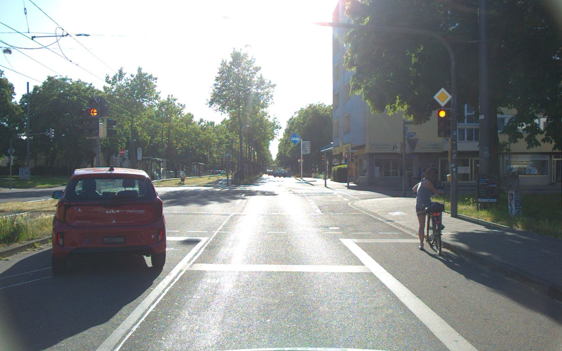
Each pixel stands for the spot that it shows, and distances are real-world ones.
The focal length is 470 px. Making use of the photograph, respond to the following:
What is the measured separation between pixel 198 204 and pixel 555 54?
14414 mm

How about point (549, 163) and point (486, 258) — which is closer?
point (486, 258)

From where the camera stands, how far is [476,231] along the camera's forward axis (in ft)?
36.5

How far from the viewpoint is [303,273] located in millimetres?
7092

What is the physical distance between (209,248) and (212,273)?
96.3 inches

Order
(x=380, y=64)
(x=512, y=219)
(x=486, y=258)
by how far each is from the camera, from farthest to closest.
1. (x=380, y=64)
2. (x=512, y=219)
3. (x=486, y=258)

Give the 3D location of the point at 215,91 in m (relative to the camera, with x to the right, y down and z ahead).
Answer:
(-7.91, -8.66, 53.09)

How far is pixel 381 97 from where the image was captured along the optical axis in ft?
58.6

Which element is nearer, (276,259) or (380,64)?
(276,259)

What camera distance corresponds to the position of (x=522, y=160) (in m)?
51.2

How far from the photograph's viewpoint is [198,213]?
648 inches

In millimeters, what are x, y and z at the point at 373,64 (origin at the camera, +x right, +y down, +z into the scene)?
(3194, -3725, 17113)

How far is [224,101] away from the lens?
5299cm

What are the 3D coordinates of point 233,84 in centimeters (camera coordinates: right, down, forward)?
(-582, -943, 5304)

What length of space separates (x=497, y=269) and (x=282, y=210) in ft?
36.3

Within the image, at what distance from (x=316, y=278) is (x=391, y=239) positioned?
4.15m

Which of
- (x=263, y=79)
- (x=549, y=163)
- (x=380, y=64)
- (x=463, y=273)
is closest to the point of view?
(x=463, y=273)

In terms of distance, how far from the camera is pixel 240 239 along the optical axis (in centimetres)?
1053

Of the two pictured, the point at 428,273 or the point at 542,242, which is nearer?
the point at 428,273

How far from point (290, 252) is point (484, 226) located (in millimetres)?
5762

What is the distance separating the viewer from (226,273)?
23.4 ft

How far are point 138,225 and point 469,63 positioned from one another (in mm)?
13772

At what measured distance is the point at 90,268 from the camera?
6954 millimetres
